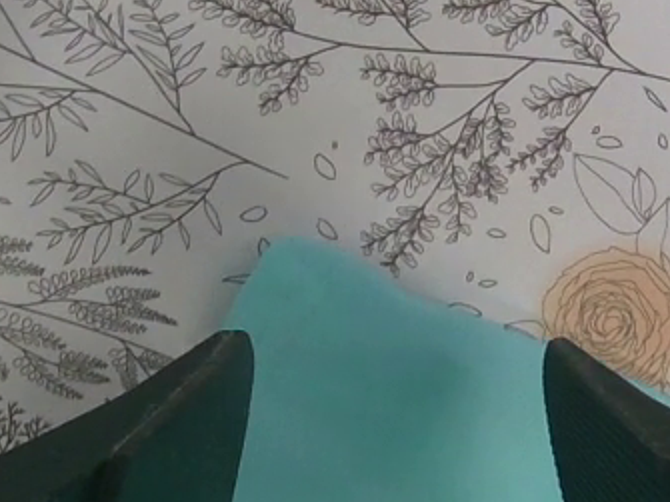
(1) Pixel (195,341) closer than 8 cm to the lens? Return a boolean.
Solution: False
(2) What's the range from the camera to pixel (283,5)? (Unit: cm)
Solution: The camera is separated from pixel (283,5) by 18.9 cm.
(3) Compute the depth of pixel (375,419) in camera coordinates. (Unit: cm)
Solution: Judging by eye, pixel (375,419) is 19.7 cm from the camera.
